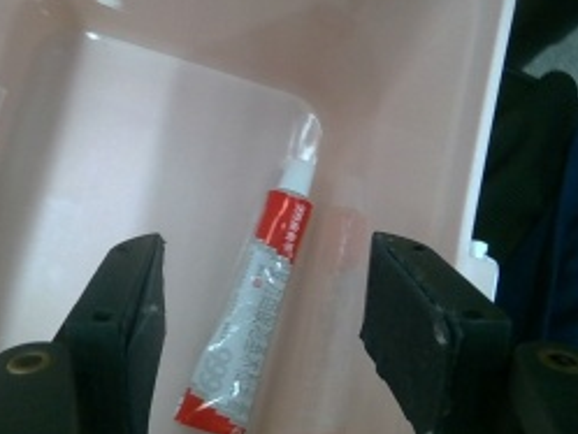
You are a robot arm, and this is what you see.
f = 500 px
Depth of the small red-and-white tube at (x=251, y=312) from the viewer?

Approximately 0.221 m.

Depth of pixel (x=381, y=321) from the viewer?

Approximately 0.095 m.

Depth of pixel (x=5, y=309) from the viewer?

Approximately 0.199 m.

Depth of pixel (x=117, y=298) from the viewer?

Approximately 0.074 m.

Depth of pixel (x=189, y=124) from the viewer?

Approximately 0.237 m.

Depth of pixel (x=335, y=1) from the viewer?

Approximately 0.188 m.

